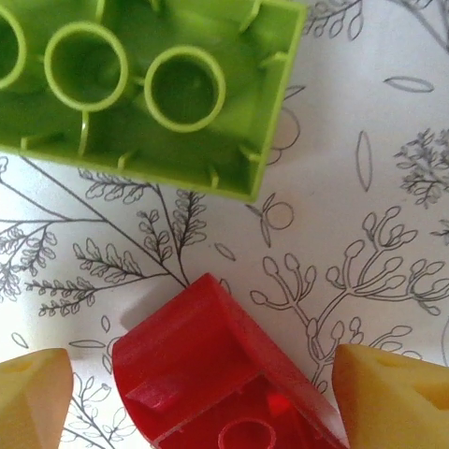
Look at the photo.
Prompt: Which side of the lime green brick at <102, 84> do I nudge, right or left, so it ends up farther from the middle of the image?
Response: right

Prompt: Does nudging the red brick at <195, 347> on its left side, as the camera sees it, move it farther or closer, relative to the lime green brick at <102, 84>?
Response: farther

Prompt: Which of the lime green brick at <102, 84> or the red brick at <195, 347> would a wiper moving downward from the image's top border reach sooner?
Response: the lime green brick

